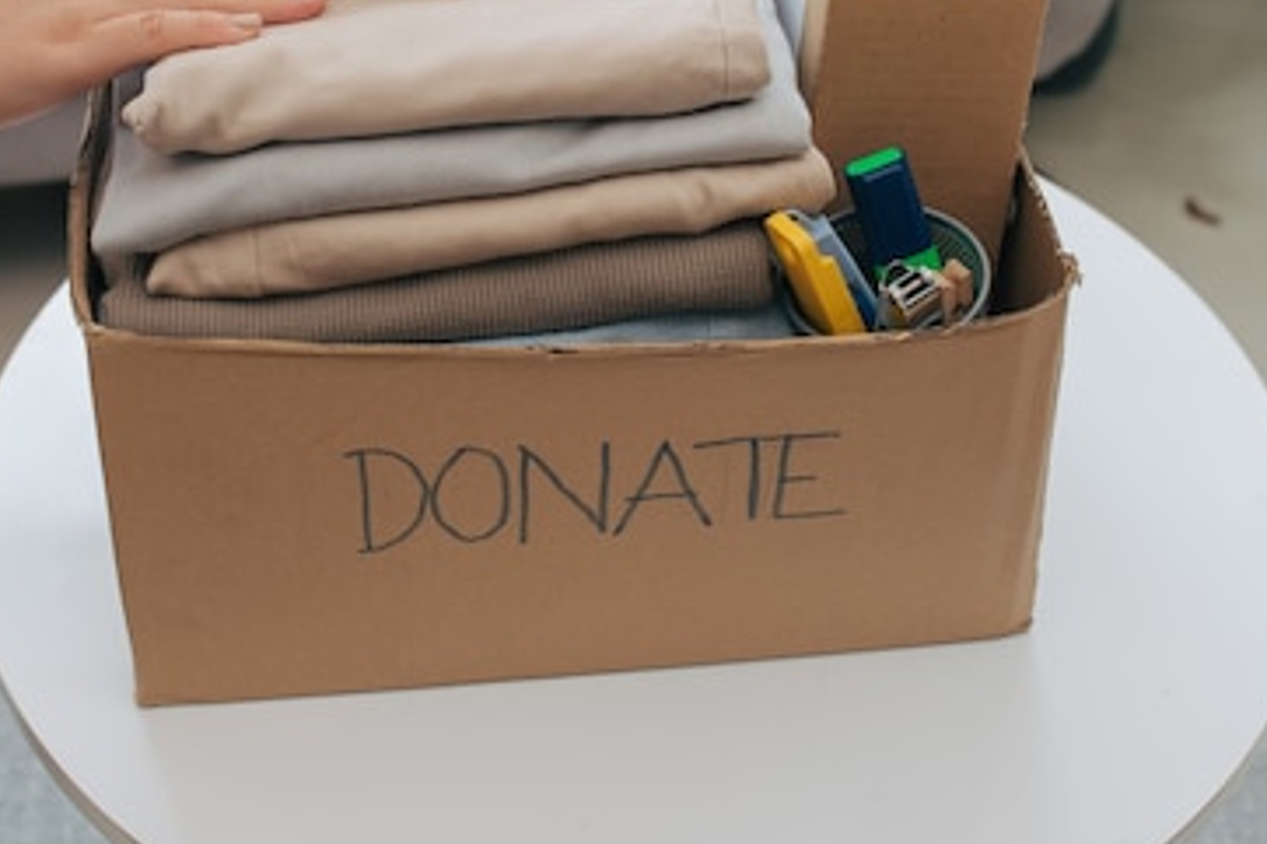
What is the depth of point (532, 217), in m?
0.694
